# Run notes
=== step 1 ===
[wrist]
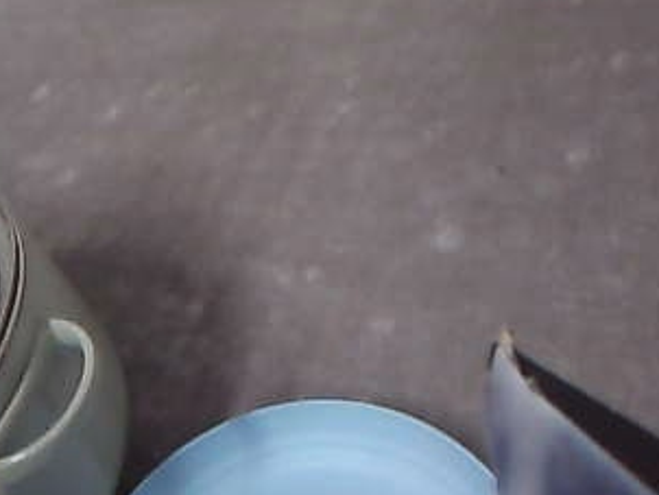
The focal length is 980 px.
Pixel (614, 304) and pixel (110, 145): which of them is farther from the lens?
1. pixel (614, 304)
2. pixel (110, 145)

2

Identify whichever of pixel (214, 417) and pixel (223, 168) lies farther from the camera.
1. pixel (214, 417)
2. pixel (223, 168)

2

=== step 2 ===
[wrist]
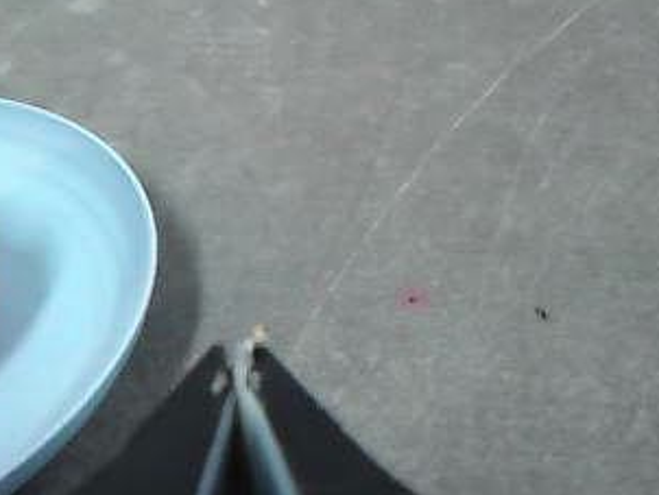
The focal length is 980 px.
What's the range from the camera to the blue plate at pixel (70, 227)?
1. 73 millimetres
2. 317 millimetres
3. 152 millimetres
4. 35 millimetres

2

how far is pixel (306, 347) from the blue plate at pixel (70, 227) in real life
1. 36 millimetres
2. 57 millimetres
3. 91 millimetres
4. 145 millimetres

3

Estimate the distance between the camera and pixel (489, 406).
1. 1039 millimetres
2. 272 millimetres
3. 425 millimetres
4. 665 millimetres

2

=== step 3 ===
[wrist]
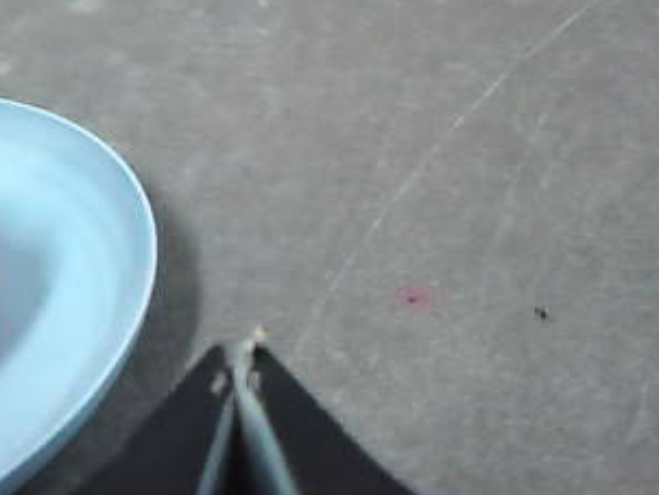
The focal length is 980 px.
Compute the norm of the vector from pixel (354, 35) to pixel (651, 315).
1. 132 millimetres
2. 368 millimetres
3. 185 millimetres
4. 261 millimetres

3

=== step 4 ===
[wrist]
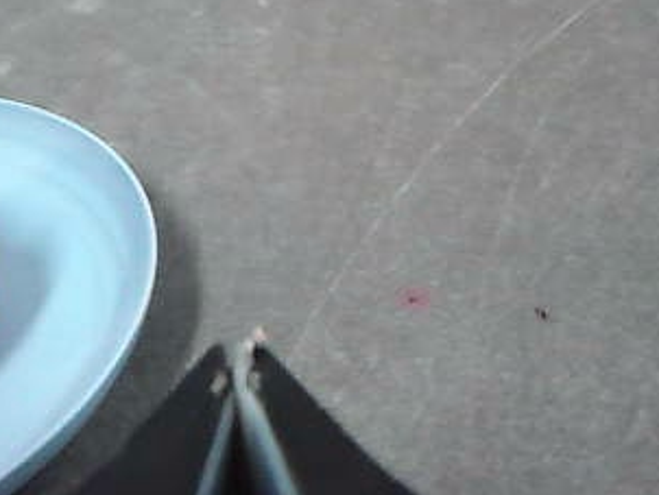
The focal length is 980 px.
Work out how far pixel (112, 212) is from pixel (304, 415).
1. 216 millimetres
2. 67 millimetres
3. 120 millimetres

1

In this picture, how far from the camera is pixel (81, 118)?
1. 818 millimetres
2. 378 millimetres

2

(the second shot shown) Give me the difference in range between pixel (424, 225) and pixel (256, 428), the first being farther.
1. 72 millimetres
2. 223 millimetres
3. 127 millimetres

2

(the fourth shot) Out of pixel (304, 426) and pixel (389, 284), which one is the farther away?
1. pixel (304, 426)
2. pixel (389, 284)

2

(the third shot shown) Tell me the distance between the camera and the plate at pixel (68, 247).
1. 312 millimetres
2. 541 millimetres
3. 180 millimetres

1

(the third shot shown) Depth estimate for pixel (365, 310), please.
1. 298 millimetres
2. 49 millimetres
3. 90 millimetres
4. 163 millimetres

1

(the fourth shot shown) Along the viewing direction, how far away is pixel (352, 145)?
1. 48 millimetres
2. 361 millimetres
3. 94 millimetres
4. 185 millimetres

2

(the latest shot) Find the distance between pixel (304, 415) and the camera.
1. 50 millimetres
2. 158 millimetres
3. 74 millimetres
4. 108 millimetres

4

